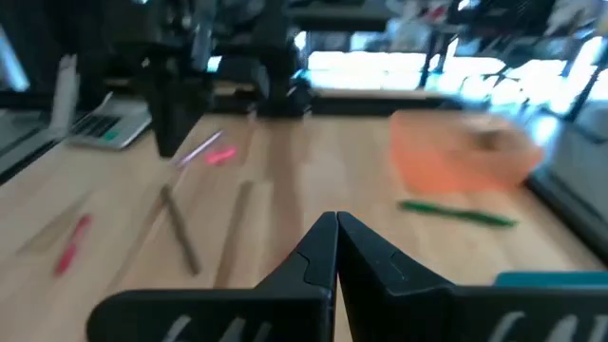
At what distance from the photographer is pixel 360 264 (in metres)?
0.073

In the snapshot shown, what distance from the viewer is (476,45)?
311.6 cm

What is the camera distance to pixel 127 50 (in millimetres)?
281

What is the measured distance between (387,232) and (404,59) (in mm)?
3355

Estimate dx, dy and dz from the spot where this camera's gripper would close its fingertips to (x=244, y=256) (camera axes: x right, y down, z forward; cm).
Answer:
(-7.8, 7.0, 21.2)

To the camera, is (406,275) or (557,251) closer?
(406,275)

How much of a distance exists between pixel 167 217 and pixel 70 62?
0.388 metres

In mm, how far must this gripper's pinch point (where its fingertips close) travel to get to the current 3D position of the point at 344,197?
302

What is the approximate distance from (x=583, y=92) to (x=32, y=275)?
12.270 feet

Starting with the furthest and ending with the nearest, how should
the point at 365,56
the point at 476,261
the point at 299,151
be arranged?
1. the point at 365,56
2. the point at 299,151
3. the point at 476,261

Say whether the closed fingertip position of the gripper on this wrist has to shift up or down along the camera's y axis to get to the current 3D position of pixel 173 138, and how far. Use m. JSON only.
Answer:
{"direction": "up", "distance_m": 0.053}

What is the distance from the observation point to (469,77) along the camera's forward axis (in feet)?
10.804

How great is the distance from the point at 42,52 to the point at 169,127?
0.518m

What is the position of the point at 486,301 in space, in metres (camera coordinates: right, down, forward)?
(0.020, 0.015, 0.034)

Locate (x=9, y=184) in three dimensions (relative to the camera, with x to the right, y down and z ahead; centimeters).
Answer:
(-39.8, 1.6, 40.4)

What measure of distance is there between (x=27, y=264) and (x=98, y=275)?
0.249 feet

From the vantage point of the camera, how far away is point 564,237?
356mm

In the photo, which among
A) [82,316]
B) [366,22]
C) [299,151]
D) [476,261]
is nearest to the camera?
[82,316]

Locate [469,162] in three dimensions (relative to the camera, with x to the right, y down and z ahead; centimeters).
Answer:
(21.0, -1.2, 40.1)

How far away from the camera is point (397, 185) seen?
1.417 feet

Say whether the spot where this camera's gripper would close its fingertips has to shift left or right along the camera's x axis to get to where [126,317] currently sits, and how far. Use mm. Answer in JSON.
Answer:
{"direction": "left", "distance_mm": 32}

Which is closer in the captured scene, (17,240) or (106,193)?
(17,240)

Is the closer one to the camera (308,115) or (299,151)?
(299,151)

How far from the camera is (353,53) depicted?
3.413 meters

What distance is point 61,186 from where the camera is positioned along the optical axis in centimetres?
40.4

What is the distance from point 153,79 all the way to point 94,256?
0.191 metres

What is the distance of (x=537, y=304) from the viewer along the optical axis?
3.4cm
